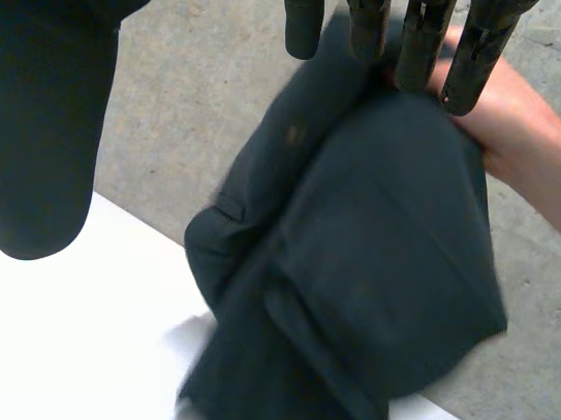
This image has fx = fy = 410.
camera distance difference the point at [131, 194] vs the point at [523, 322] ... 0.215 m
measured depth of the point at [537, 236] ... 0.590 m
the point at [542, 51] to the point at [532, 233] dist ... 0.265 m
distant one of the point at [532, 233], the point at [129, 354] ... the point at [532, 233]
